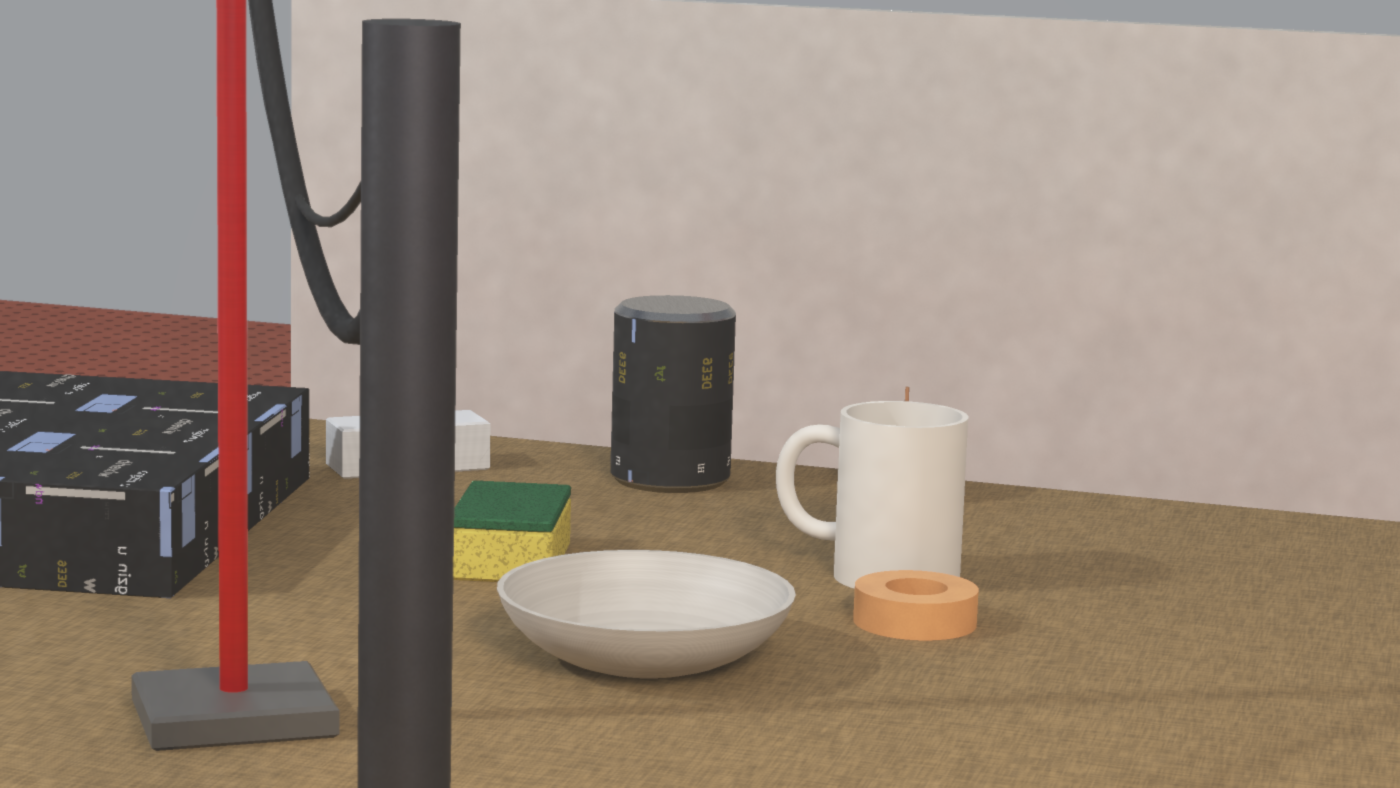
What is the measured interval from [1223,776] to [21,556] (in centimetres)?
62.0

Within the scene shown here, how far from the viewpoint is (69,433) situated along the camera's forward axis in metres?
1.501

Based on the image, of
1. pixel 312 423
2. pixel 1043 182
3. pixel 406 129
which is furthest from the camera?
pixel 1043 182

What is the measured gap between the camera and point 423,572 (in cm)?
83.7

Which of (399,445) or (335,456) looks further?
(335,456)

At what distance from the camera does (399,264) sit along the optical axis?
81.7 cm

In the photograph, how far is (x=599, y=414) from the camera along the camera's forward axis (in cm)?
213.5

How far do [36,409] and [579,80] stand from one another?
0.652m

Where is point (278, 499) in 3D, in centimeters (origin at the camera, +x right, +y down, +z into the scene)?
(-24.5, 6.1, 158.6)

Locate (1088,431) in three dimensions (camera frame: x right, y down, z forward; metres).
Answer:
(0.289, 0.028, 2.029)

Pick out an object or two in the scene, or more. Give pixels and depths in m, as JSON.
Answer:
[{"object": "can", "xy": [672, 393], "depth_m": 1.633}]

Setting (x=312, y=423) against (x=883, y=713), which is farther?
(x=312, y=423)

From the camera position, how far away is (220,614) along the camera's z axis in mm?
1194

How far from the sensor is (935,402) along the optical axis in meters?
2.058

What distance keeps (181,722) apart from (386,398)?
1.269ft

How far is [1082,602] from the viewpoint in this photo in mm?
1439

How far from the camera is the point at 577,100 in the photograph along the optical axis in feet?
6.864
